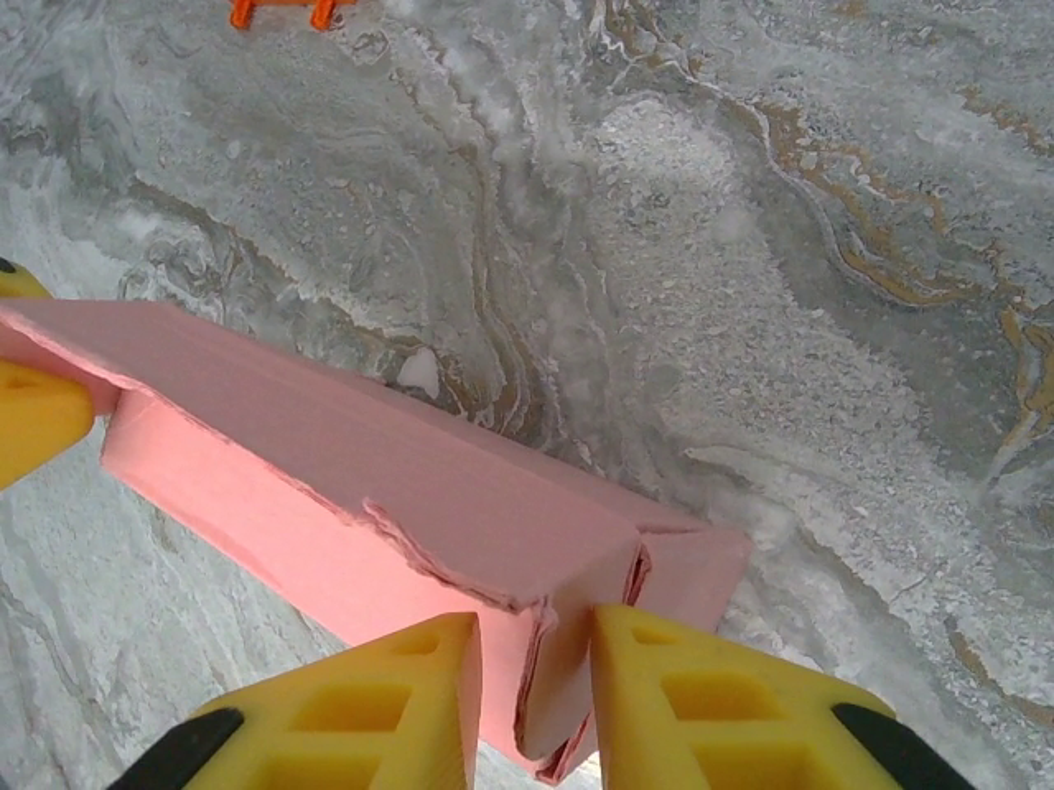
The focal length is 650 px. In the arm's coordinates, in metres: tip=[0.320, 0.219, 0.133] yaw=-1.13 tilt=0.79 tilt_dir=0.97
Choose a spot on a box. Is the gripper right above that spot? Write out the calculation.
Box: pixel (412, 494)
Spot straight below the gripper: (536, 639)
Offset right in the image ≈ -0.018 m
Offset up in the image ≈ 0.022 m
Image right, in the arm's axes = (cos(yaw), sin(yaw)) = (cos(-1.13), sin(-1.13)) = (0.427, -0.904)
Image up, in the arm's axes = (-sin(yaw), cos(yaw)) = (0.904, 0.427)
Move = offset right · image right + offset up · image up = -0.018 · (0.427, -0.904) + 0.022 · (0.904, 0.427) = (0.012, 0.026) m
Goal = tip + move = (0.320, 0.219) + (0.012, 0.026) = (0.332, 0.245) m
Distance to move = √(0.012² + 0.026²) = 0.029 m
Lined up (within 0.02 m)? 0.029 ≥ 0.02, so no
